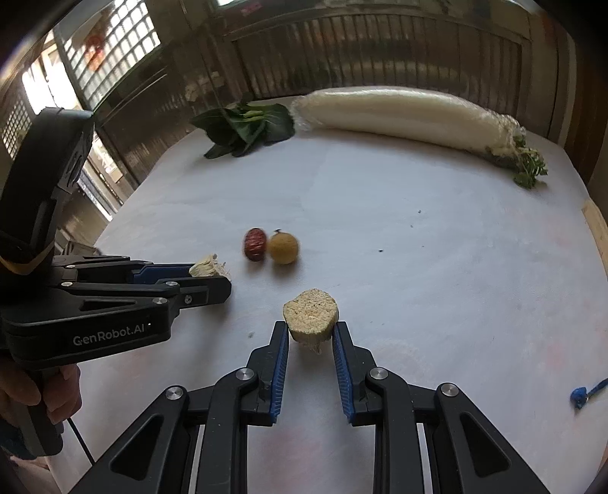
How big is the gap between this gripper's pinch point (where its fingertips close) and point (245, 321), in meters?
0.051

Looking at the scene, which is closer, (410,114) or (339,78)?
(410,114)

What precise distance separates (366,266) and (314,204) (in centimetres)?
8.1

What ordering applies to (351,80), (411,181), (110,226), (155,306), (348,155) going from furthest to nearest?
1. (351,80)
2. (110,226)
3. (348,155)
4. (411,181)
5. (155,306)

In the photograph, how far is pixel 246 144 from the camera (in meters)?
0.304

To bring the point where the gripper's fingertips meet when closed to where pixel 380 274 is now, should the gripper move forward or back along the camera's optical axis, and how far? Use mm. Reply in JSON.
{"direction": "forward", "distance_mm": 25}

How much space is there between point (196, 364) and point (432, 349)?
157mm

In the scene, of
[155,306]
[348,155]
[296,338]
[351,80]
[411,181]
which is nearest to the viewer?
[155,306]

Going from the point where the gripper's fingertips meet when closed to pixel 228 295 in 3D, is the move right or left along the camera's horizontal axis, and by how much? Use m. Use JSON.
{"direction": "left", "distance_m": 0.054}

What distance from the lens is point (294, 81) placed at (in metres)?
0.395

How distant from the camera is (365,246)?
0.554ft

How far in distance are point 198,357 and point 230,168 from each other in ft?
0.803

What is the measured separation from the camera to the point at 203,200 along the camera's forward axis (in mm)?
258

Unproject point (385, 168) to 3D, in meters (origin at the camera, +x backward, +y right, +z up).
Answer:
(-0.216, 0.082, 0.104)

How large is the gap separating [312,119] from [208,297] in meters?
0.275

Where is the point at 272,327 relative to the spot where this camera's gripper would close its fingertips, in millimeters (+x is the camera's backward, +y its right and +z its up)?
(-21, -23, -1)

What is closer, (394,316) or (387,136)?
(394,316)

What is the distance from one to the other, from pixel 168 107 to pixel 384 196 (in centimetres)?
73.7

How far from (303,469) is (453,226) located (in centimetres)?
20.1

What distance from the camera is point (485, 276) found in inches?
5.19

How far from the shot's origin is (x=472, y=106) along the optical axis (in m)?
0.164

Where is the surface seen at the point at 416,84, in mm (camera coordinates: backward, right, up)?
(-311, 216, 361)

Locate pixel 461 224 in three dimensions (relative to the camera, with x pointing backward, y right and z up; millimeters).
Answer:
(-160, 128, 38)

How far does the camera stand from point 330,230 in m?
0.185

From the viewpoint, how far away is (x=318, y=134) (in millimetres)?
286

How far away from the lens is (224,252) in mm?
199

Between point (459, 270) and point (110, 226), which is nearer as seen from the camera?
point (459, 270)
